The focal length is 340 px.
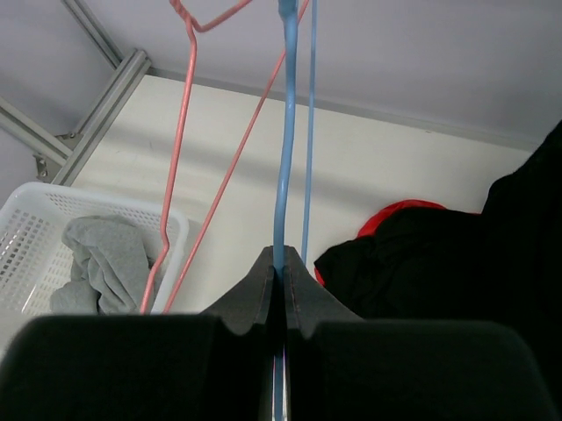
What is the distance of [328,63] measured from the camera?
61.6 centimetres

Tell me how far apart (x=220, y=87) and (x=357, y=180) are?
38.2 centimetres

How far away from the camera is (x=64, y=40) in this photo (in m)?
0.709

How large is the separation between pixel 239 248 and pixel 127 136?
14.77 inches

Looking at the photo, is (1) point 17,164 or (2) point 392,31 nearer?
(2) point 392,31

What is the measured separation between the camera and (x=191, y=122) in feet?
2.386

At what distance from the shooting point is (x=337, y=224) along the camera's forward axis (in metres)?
0.587

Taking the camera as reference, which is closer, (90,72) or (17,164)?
(17,164)

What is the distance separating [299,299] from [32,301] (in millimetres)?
708

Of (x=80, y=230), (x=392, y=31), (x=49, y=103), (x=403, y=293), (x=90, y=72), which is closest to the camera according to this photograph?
(x=403, y=293)

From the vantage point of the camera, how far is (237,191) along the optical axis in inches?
25.27

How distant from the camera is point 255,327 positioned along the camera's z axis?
0.217 feet

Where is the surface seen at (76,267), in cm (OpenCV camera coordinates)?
(-34.6, 9.0, 57.3)

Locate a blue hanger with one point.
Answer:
[285, 131]

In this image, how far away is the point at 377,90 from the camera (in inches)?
24.90

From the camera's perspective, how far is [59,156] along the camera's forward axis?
0.665 meters

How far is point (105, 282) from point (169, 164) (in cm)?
26.9

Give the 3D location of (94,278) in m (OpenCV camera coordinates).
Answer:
(-0.297, 0.101, 0.538)
